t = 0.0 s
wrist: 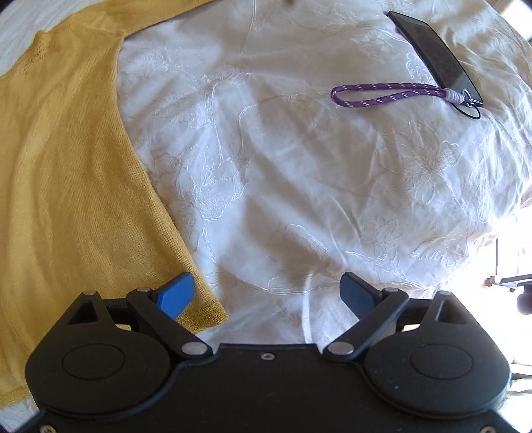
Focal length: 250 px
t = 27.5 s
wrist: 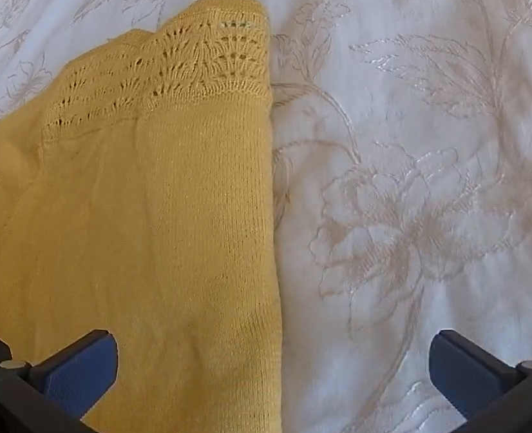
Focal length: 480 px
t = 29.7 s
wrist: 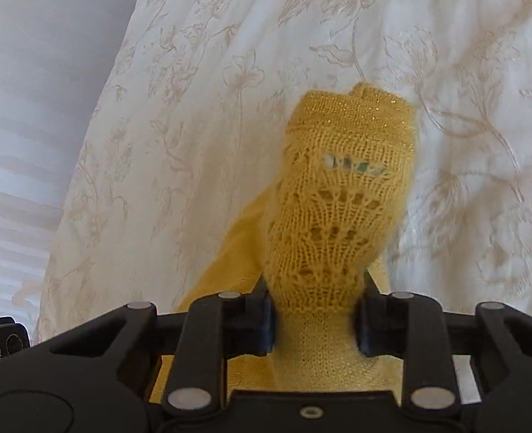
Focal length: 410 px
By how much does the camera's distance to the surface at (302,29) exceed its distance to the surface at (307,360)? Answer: Depth-wise, the surface at (302,29) exceeds the surface at (307,360) by 211mm.
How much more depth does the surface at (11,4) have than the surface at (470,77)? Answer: Depth-wise, the surface at (11,4) exceeds the surface at (470,77) by 888mm.
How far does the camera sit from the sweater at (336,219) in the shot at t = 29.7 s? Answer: The estimated depth of the sweater at (336,219) in the shot at t = 29.7 s from the camera is 117mm.
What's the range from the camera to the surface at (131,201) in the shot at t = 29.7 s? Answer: By my estimate, the surface at (131,201) in the shot at t = 29.7 s is 540mm from the camera.
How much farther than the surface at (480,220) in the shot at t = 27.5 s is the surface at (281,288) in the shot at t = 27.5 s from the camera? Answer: Depth-wise, the surface at (281,288) in the shot at t = 27.5 s exceeds the surface at (480,220) in the shot at t = 27.5 s by 29mm.
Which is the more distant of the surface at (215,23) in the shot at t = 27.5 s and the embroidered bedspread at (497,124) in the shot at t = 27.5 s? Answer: Checking the surface at (215,23) in the shot at t = 27.5 s against the embroidered bedspread at (497,124) in the shot at t = 27.5 s, the farther from the camera turns out to be the surface at (215,23) in the shot at t = 27.5 s.
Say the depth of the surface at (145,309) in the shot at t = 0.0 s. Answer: The camera sees the surface at (145,309) in the shot at t = 0.0 s at a depth of 74mm.
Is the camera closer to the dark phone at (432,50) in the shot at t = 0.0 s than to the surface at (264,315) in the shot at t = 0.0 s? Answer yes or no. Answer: no
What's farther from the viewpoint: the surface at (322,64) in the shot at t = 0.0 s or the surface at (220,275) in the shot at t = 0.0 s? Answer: Between the surface at (220,275) in the shot at t = 0.0 s and the surface at (322,64) in the shot at t = 0.0 s, the one that lies farther from the camera is the surface at (322,64) in the shot at t = 0.0 s.
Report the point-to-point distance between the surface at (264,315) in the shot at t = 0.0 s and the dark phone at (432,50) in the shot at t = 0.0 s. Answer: Measured in 3D, the distance from the surface at (264,315) in the shot at t = 0.0 s to the dark phone at (432,50) in the shot at t = 0.0 s is 326mm.
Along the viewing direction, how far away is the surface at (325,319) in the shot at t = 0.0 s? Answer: The distance from the camera to the surface at (325,319) in the shot at t = 0.0 s comes out to 166mm.
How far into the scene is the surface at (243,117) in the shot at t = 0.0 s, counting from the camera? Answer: The z-distance from the camera to the surface at (243,117) in the shot at t = 0.0 s is 195mm.
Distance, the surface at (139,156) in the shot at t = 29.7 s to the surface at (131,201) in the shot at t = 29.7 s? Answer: The Euclidean distance from the surface at (139,156) in the shot at t = 29.7 s to the surface at (131,201) in the shot at t = 29.7 s measures 64mm.
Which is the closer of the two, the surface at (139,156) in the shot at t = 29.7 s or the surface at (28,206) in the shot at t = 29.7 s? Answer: Comparing the surface at (139,156) in the shot at t = 29.7 s with the surface at (28,206) in the shot at t = 29.7 s, the nearer to the camera is the surface at (139,156) in the shot at t = 29.7 s.
